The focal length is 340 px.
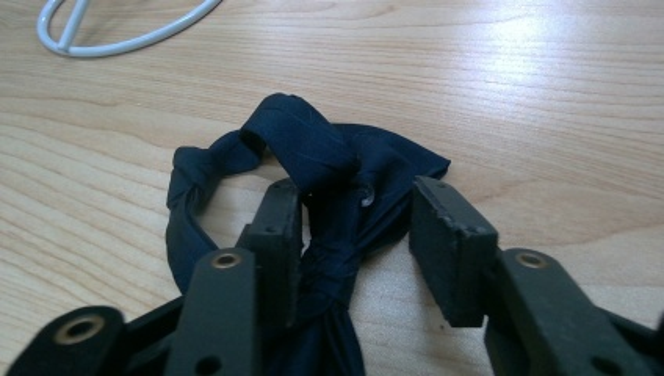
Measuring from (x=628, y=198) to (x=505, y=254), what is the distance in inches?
2.94

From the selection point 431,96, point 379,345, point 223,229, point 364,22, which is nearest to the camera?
point 379,345

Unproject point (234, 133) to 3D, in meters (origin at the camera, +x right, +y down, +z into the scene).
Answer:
(-0.036, -0.020, 0.125)

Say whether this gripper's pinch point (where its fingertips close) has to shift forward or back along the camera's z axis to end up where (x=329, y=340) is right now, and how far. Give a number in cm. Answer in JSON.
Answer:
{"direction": "back", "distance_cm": 3.0}

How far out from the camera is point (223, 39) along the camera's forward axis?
7.42 inches

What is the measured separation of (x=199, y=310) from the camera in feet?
0.18

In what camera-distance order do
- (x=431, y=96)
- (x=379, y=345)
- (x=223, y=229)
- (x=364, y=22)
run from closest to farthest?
(x=379, y=345) < (x=223, y=229) < (x=431, y=96) < (x=364, y=22)

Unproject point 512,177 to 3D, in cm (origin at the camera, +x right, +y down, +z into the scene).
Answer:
(6.3, -0.3, 11.9)

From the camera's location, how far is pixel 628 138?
120 millimetres

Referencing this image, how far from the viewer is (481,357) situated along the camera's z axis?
92 millimetres

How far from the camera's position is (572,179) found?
0.12 meters

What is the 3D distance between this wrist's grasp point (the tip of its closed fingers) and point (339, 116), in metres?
0.05

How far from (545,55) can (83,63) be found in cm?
24.2

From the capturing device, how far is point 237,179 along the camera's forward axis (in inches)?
4.98

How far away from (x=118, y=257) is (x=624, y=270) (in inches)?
6.51

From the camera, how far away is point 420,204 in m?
0.09

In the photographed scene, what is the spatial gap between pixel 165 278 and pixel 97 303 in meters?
0.03

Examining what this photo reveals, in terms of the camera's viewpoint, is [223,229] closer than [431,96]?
Yes

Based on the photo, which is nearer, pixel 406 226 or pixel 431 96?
pixel 406 226

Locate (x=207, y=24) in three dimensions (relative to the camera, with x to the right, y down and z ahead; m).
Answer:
(-0.073, -0.096, 0.199)

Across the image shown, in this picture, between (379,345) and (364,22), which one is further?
(364,22)

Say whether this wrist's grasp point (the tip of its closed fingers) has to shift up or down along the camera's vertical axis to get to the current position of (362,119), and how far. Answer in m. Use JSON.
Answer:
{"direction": "up", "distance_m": 0.035}

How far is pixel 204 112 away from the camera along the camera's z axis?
0.16m

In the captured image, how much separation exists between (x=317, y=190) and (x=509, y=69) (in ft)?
0.35

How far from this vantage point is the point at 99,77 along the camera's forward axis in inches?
7.33

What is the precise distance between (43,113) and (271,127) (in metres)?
0.15

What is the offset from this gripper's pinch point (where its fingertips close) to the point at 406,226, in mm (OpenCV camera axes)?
(13, 5, -14)
